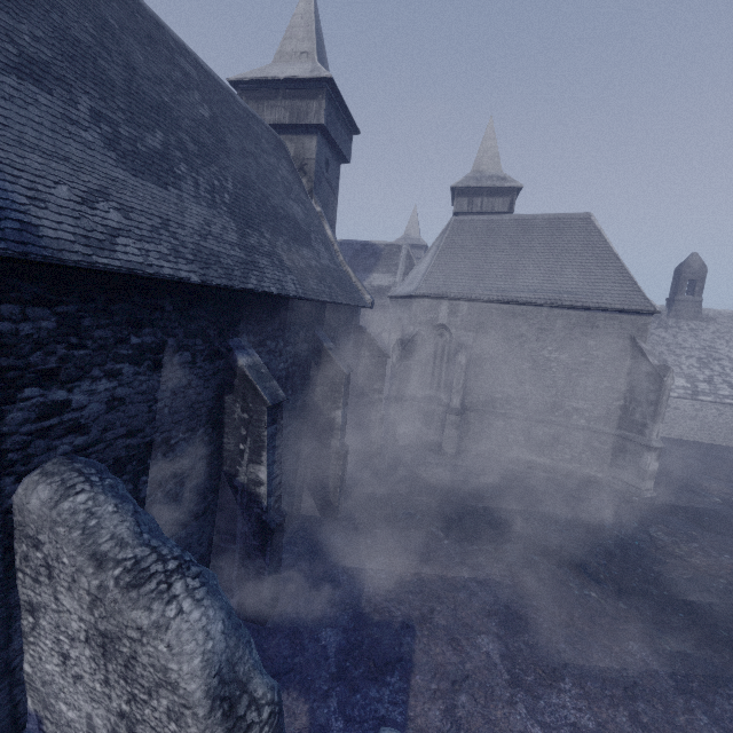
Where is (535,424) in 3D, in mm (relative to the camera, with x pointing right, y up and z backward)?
(7735, -2648, -16781)

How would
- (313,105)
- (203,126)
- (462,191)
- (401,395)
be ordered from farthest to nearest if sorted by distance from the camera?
1. (462,191)
2. (401,395)
3. (313,105)
4. (203,126)

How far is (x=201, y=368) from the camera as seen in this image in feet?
21.3

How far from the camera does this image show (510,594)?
919 centimetres

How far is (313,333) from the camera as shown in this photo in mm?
11164

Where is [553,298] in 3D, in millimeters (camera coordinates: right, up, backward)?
(8231, 2995, -16109)

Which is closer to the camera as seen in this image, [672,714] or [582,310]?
[672,714]

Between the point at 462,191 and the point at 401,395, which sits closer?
the point at 401,395

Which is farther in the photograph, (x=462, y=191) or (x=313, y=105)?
(x=462, y=191)

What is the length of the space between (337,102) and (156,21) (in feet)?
26.9

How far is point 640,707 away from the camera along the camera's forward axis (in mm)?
6699

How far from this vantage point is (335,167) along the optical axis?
1716 cm

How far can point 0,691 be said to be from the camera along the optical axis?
13.2ft

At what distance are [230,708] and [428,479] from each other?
1250cm

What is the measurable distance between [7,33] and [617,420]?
1985cm

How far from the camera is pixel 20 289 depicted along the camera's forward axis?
12.3 ft

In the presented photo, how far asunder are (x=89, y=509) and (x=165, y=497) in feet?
7.49

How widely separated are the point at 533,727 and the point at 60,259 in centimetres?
965

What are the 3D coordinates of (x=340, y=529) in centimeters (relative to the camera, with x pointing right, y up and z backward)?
(-79, -503, -1129)

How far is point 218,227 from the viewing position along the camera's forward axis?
7.26 m

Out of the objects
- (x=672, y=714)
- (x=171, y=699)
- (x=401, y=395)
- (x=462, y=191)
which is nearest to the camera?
(x=171, y=699)

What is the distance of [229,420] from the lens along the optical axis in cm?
729

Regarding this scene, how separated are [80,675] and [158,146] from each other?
785 cm
